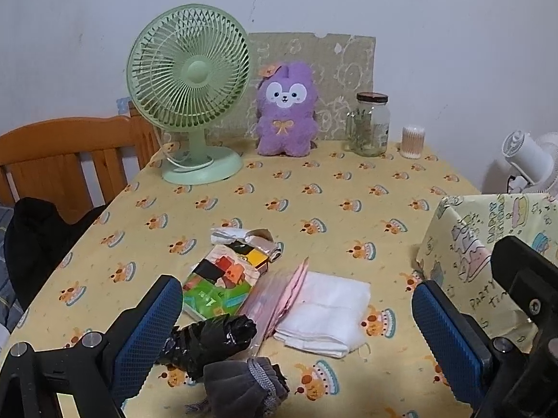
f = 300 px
Vertical direction in the photo, the pink flat packet located at column 275, row 299 to the grey drawstring pouch: down.
The folded white cloth located at column 326, row 313 lies, in relation to the black plastic roll, on the right side of it in the image.
The move from the pink flat packet located at column 275, row 299 to the yellow patterned box located at column 462, row 260 in camera left/right, up/down and forward/back is 0.17 m right, 0.04 m up and 0.03 m back.
